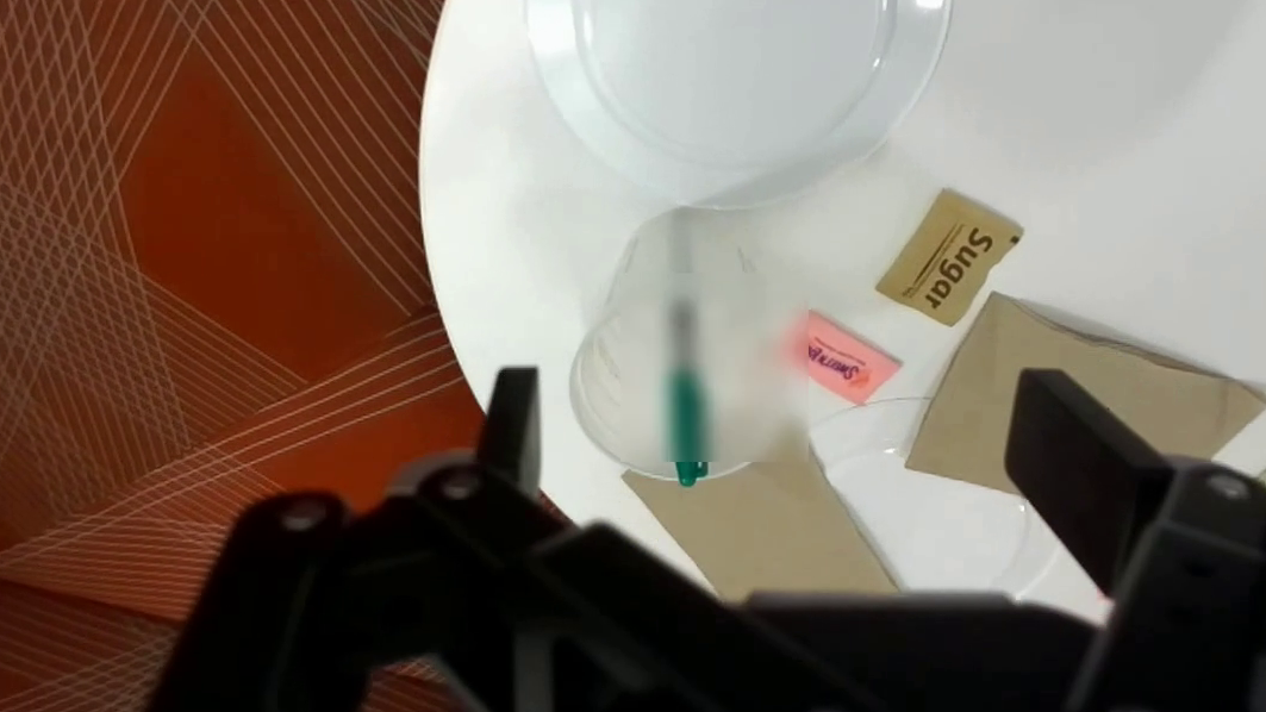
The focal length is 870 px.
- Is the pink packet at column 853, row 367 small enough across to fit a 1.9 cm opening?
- Nope.
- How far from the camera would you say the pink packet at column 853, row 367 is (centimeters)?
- 48 cm.
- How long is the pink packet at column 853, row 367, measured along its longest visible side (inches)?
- Around 2 in long.
